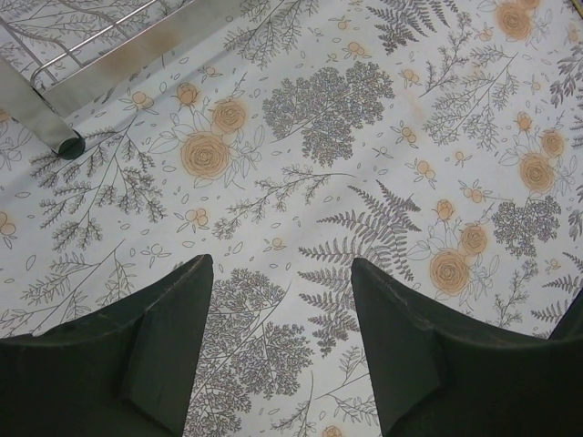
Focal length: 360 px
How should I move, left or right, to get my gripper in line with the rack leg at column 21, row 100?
left

